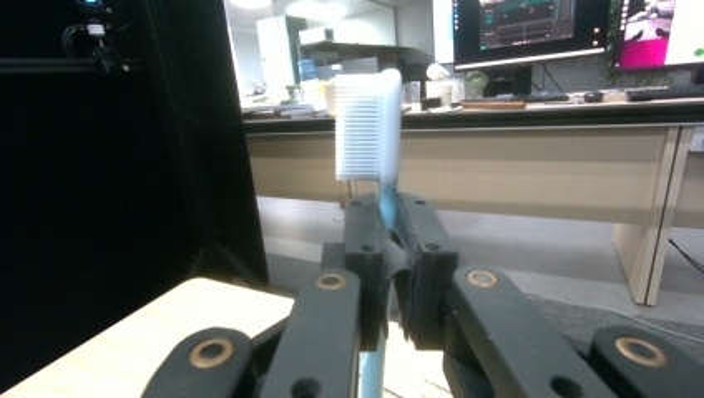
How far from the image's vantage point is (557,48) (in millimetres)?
1485

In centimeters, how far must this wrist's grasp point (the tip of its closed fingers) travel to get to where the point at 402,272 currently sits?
3.1

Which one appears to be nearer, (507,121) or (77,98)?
(507,121)

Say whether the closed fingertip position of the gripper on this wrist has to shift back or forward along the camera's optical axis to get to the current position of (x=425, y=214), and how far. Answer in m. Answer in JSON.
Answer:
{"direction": "back", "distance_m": 0.019}

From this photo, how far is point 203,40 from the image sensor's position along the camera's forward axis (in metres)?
1.206

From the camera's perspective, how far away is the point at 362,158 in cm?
10.4

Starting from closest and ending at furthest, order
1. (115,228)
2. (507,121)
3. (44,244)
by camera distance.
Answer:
1. (507,121)
2. (44,244)
3. (115,228)

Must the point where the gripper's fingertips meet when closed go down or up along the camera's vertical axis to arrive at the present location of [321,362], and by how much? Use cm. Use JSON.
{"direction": "down", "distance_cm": 1.7}

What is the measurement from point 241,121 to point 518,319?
1.304m

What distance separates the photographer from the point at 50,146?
105.5cm

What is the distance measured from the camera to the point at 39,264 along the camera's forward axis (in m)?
1.054

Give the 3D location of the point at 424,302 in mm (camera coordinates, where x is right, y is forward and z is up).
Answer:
(16, 79, -23)

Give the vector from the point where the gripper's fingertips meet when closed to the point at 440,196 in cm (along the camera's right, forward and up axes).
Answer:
(35.9, 137.6, 1.5)

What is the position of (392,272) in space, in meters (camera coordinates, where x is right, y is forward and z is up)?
(0.010, 0.084, -0.017)

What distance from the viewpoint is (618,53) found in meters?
1.336

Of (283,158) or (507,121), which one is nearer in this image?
(507,121)

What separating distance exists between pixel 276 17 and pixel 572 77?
9.090ft

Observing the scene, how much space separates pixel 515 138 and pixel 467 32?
0.632 meters

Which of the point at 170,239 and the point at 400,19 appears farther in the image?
the point at 400,19

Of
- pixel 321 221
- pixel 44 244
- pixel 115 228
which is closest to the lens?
pixel 44 244

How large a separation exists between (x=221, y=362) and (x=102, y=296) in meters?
1.460

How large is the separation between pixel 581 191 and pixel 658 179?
0.211 m

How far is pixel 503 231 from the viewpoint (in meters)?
1.997

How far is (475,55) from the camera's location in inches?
64.55

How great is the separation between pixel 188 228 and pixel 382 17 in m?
2.896

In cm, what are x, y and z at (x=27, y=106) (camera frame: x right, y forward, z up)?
(-90.6, 100.3, 25.7)

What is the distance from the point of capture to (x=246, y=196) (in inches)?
54.28
